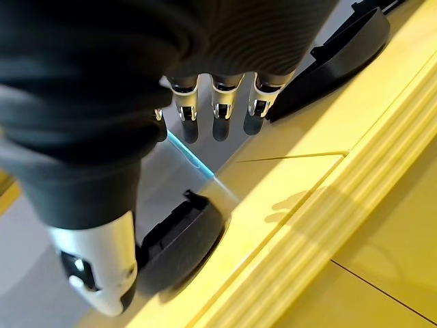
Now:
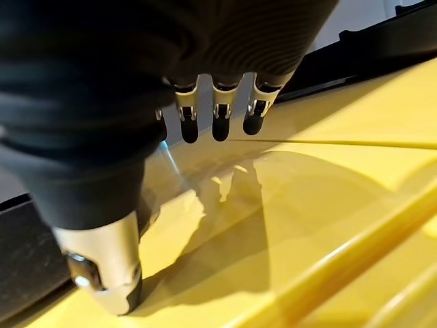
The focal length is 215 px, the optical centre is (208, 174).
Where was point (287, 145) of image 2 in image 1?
[284, 162]
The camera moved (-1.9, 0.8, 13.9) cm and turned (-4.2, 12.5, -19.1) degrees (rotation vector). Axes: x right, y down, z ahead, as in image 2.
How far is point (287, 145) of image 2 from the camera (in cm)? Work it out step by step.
Match in image 1: (284, 162)
Lens distortion: small
Without the rotation = (284, 162) rotated by (4.2, -12.5, 19.1) degrees = (237, 164)
Shift in x = 237 - 287 = -50 px
Pixels from centre = 237 - 208 = 29 px
Depth = (focal length * move right - pixels from centre * move ahead) / shift = (215 * (-1.9) - 29 * 13.9) / (-50) = (-408.5 - 403.1) / (-50) = -811.6 / (-50) = 16.2 cm
